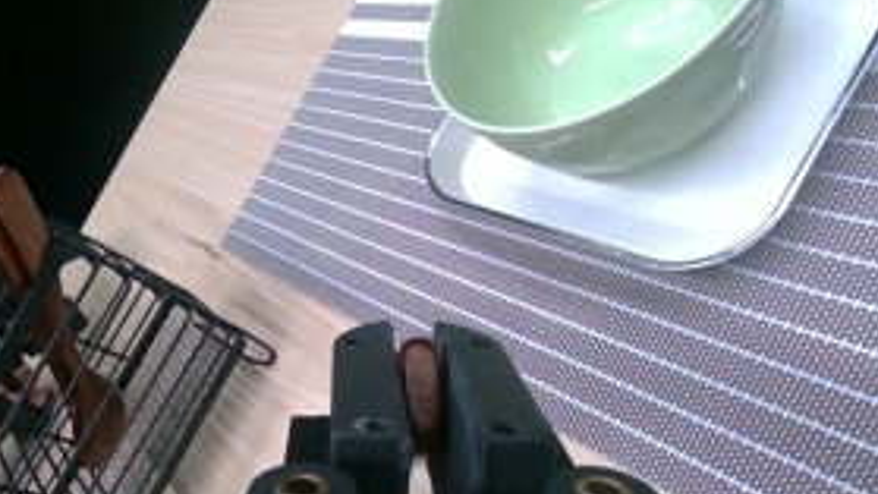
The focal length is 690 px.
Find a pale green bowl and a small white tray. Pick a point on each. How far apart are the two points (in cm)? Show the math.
Pale green bowl: at (599, 45), depth ≈ 27.7 cm
Small white tray: at (678, 212), depth ≈ 24.4 cm
Offset in the image plane ≈ 7.5 cm
Depth offset = 27.7 − 24.4 = 3.3 cm
Total distance = √(offset in the image plane² + depth offset²) = √(7.5² + 3.3²) = 8.2 cm
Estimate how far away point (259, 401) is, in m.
0.356
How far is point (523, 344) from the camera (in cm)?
26.9
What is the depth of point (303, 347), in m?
0.348
